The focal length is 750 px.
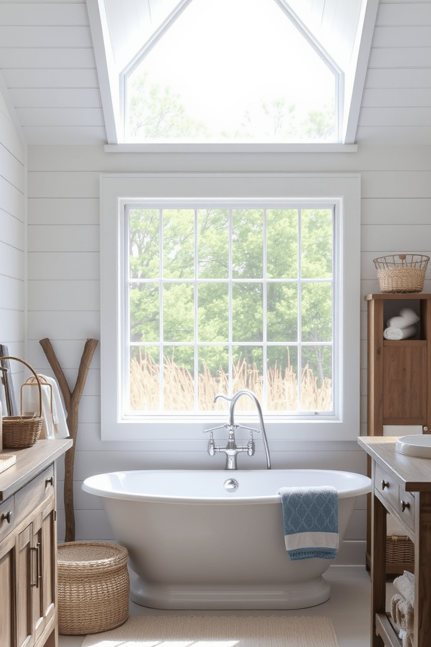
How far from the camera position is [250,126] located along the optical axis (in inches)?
177

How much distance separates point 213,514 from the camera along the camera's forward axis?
3.49m

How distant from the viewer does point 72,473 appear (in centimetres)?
432

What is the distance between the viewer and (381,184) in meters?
4.43

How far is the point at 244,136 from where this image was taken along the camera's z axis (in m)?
4.49

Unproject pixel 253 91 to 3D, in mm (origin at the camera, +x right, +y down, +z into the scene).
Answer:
(223, -1359, 4477)

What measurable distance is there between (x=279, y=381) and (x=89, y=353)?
115 cm

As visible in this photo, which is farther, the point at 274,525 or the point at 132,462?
the point at 132,462

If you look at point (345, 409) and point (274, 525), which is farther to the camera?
point (345, 409)

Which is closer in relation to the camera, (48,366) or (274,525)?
(274,525)

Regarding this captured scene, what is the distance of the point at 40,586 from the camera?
9.22 ft

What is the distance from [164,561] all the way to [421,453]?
1585mm

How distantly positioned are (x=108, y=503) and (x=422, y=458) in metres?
1.67

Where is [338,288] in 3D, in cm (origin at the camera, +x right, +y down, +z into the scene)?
(74, -21, 448)

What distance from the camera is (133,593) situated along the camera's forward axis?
12.3 ft

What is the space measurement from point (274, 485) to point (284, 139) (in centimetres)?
202

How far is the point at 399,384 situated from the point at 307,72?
6.24 ft

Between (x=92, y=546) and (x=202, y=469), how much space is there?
0.89 meters

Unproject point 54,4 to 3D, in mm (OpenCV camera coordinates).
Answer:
(-749, -1482, 3596)

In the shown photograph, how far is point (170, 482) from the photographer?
4.18 m

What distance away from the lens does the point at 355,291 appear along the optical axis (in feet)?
14.4
